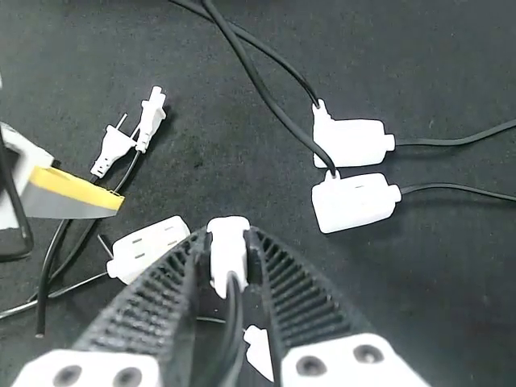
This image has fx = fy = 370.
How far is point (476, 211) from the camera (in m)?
0.244
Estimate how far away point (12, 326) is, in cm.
23.9
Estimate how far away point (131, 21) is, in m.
0.347
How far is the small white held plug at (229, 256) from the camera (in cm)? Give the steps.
Actual size ≈ 1.2 cm
Opposite edges: (209, 258), (246, 256)
Apparent size = √((246 − 209)² + (258 − 256)²) = 37 px
Distance from the camera = focal length × actual size / apparent size = 370 × 1.2 / 37 = 12.0 cm
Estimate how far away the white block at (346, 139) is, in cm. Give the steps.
Actual size ≈ 5.1 cm
Opposite edges: (314, 128), (385, 153)
Apparent size = √((385 − 314)² + (153 − 128)²) = 75 px
Distance from the camera = focal length × actual size / apparent size = 370 × 5.1 / 75 = 25.2 cm
